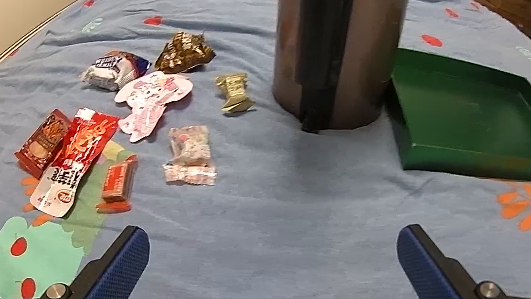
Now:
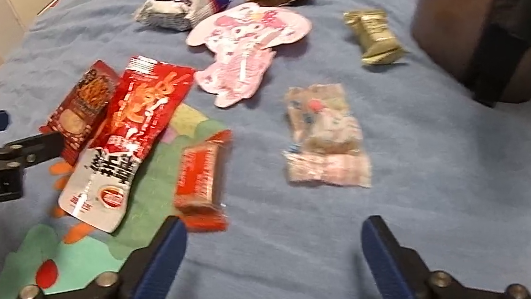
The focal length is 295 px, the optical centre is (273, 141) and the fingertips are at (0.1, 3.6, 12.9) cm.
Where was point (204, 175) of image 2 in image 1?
[119, 179]
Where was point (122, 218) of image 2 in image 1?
[70, 208]
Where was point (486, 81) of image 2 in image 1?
[312, 116]
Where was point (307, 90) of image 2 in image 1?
[181, 129]
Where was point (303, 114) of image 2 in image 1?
[177, 144]
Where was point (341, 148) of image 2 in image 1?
[196, 162]
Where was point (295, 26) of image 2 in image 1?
[183, 88]
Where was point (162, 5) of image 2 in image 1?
[100, 70]
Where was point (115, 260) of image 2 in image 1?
[67, 234]
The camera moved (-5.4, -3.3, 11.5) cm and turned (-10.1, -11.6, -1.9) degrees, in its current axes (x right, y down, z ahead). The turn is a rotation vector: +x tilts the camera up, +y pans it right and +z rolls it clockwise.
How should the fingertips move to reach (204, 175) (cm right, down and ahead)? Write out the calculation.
Match in image 1: (119, 179)
Lens distortion: too large to triangulate
Estimated depth ≈ 16.1 cm
Right of the camera = (x - centre x) × depth / focal length = (204 - 273) × 16.1 / 295 = -3.8 cm
Down from the camera = (y - centre y) × depth / focal length = (175 - 141) × 16.1 / 295 = 1.9 cm
Offset = (right, down, depth) - fingertips = (-3.8, 1.9, 16.1) - (0.1, 3.6, 12.9) = (-3.9, -1.7, 3.2) cm
Would closing now pinch that exact spot? no
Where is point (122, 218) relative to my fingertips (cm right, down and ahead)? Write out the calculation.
Match in image 1: (70, 208)
Lens distortion: too large to triangulate
Estimated depth ≈ 16.3 cm
Right of the camera ≈ -9.5 cm
Down from the camera ≈ 4.8 cm
Offset = (right, down, depth) - fingertips = (-9.5, 4.8, 16.3) - (0.1, 3.6, 12.9) = (-9.6, 1.2, 3.4) cm
Would closing now pinch that exact spot? no
